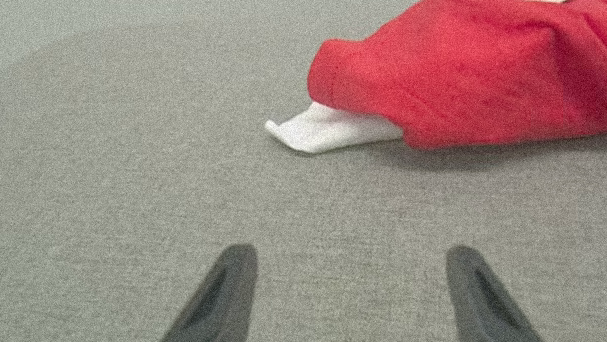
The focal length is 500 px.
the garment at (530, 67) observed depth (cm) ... 19.5
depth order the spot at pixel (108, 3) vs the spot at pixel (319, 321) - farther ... spot at pixel (108, 3)
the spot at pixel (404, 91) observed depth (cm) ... 21.0
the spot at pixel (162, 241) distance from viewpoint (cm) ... 21.0
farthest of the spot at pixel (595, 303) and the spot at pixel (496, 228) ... spot at pixel (496, 228)
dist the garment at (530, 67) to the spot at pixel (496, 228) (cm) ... 6.6
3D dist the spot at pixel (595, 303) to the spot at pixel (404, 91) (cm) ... 11.2
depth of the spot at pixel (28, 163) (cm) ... 27.9
